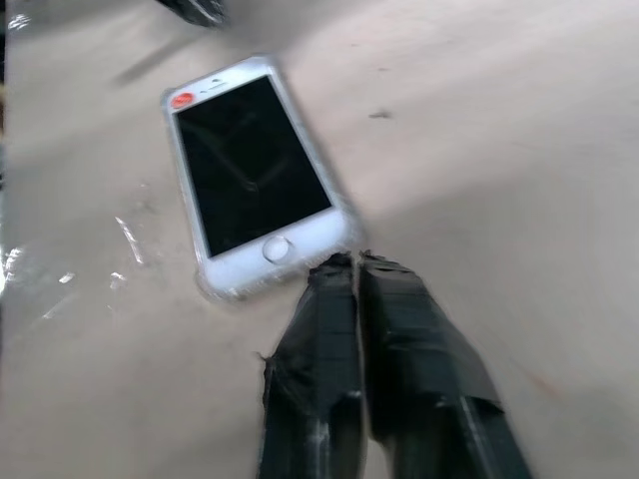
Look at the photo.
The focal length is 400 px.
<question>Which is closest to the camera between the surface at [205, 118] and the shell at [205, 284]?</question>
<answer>Closer: the shell at [205, 284]</answer>
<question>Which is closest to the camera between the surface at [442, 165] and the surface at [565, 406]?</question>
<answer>Closer: the surface at [565, 406]</answer>
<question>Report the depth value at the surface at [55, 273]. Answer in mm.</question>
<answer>165 millimeters from the camera.</answer>
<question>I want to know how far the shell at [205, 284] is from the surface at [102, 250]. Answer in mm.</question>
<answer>My estimate is 54 millimeters.</answer>
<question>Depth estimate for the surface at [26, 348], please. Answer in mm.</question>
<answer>I'd say 150 millimeters.</answer>
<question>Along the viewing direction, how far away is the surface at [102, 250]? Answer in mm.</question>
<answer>It's about 166 millimeters away.</answer>
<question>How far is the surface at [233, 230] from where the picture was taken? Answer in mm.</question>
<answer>Approximately 154 millimeters.</answer>
